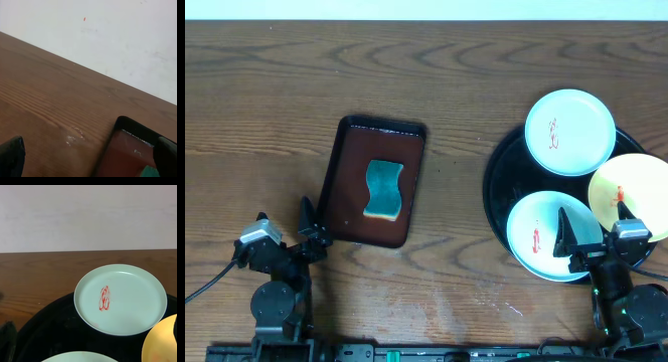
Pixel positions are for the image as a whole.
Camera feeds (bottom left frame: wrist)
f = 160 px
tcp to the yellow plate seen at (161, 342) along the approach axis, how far 0.112 m more.
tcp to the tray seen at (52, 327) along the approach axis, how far 0.165 m more.
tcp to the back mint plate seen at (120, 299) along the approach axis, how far 0.216 m more.
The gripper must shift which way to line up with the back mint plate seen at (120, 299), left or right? The back mint plate seen at (120, 299)? right.
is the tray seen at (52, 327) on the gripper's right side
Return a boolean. false
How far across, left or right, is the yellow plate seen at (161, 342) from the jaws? Something like 0.111 m right.
